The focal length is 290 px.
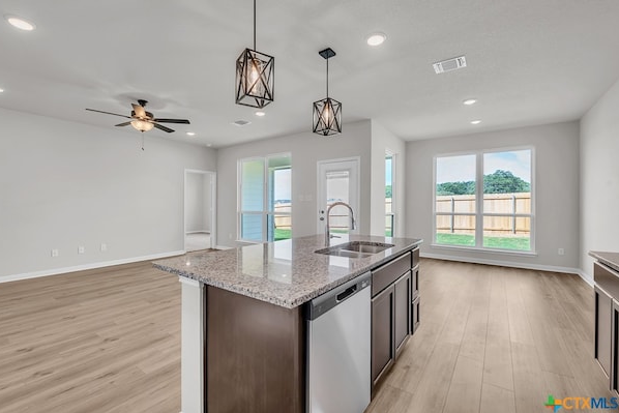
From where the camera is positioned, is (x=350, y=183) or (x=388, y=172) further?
(x=388, y=172)

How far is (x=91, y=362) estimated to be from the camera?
2.18 meters

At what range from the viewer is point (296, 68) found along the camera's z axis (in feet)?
10.2

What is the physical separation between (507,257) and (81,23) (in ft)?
23.2

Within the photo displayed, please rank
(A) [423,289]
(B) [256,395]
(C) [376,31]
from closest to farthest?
(B) [256,395] → (C) [376,31] → (A) [423,289]

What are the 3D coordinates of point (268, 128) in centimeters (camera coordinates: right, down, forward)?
(-81, -152, 563)

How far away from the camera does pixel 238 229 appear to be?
7.18m

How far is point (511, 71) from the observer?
3.21 meters

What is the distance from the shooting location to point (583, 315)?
128 inches

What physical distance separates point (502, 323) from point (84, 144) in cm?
685

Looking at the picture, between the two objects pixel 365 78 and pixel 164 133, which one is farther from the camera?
pixel 164 133

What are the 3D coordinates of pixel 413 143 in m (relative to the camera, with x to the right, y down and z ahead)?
(2.38, -1.45, 6.71)

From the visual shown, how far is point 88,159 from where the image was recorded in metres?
5.19

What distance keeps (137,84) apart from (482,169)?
20.1 feet

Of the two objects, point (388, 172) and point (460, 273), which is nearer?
point (460, 273)

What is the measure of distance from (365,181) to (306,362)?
404cm

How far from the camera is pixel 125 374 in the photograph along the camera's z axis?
6.72 ft

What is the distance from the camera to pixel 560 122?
17.1ft

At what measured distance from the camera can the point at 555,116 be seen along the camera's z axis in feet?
15.9

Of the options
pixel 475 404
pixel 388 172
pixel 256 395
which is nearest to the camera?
pixel 256 395

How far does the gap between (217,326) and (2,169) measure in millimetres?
5235

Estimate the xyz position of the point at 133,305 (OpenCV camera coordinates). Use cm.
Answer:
(-208, 117, 335)

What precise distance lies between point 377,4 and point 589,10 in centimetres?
159
